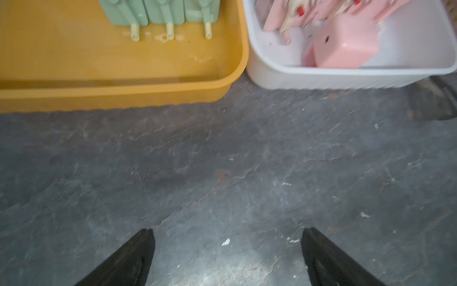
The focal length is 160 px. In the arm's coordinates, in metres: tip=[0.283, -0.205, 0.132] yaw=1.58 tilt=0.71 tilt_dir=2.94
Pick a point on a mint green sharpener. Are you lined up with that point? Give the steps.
Mint green sharpener: pixel (202, 10)
Spot straight below the gripper: (210, 205)
Offset right in the picture ≈ -0.019 m
Offset up in the picture ≈ 0.260 m
Picture right, in the arm's axes = (cos(yaw), sin(yaw)) = (cos(1.58), sin(1.58)) = (-0.009, 1.000)
Picture up, in the arm's axes = (-sin(yaw), cos(yaw)) = (-1.000, -0.009)
Move = offset right · picture right + offset up · picture up = -0.019 · (-0.009, 1.000) + 0.260 · (-1.000, -0.009) = (-0.260, -0.021) m
New position = tip + move = (0.283, -0.205) + (-0.260, -0.021) = (0.023, -0.226) m
Distance to move = √((-0.260)² + (-0.021)²) = 0.261 m
Lined up (within 0.02 m)? 0.261 ≥ 0.02, so no
